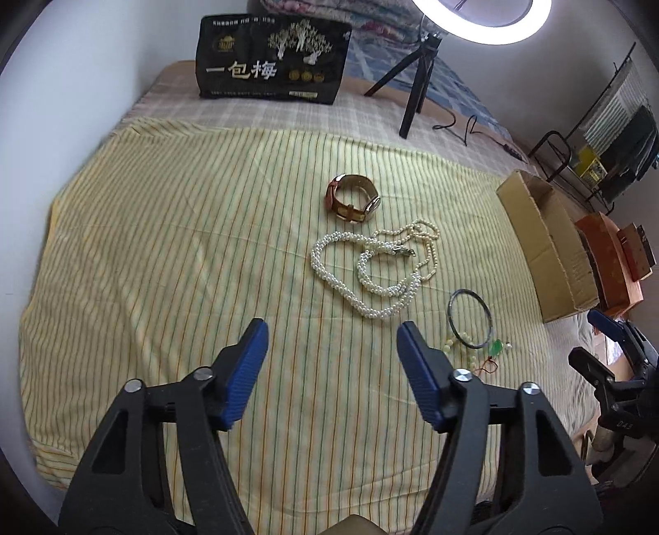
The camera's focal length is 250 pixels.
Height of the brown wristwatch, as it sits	2 cm
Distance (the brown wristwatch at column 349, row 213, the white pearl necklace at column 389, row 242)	5 cm
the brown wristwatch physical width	5 cm
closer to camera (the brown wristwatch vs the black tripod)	the brown wristwatch
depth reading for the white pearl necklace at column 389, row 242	26 cm
